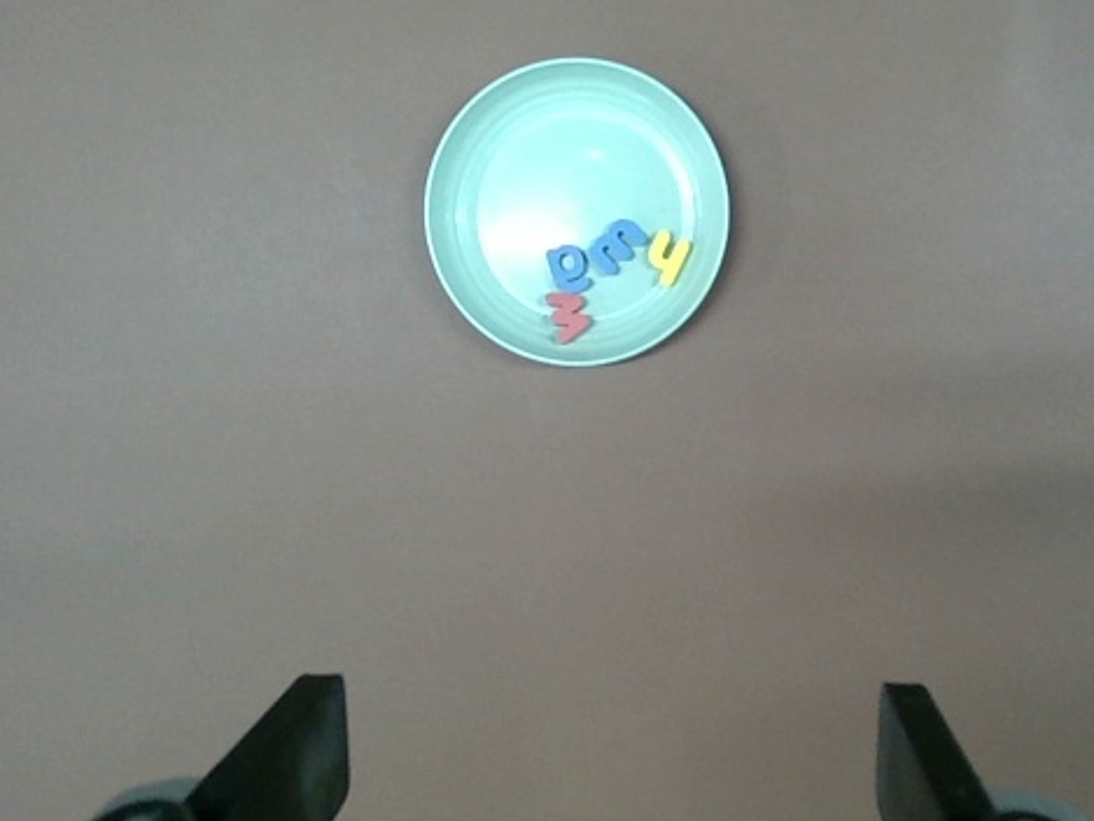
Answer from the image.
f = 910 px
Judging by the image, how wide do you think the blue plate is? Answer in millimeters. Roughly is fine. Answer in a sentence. My estimate is 199 millimeters.
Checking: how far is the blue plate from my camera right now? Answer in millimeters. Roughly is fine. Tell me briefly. Looks like 608 millimeters.
